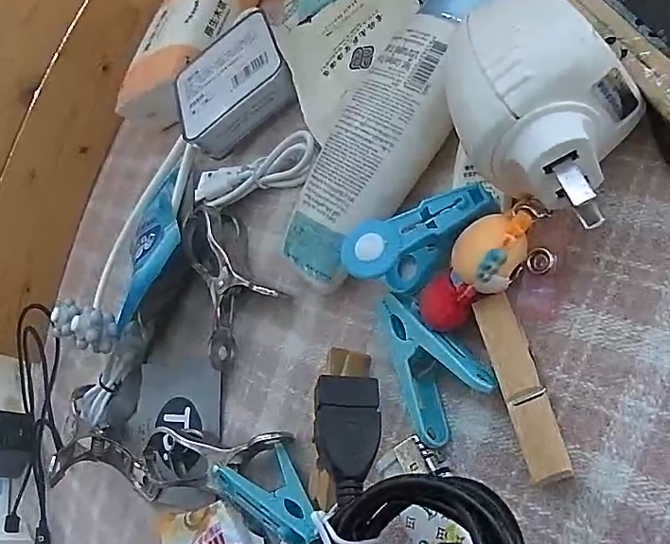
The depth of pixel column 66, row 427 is 41.2 cm.
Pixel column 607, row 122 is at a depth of 15.1 cm.
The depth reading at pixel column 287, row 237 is 23.7 cm.
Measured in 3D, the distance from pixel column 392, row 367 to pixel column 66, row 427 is 32.0 cm.
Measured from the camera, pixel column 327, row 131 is 25.6 cm away.
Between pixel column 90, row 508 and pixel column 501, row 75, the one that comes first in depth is pixel column 501, row 75.
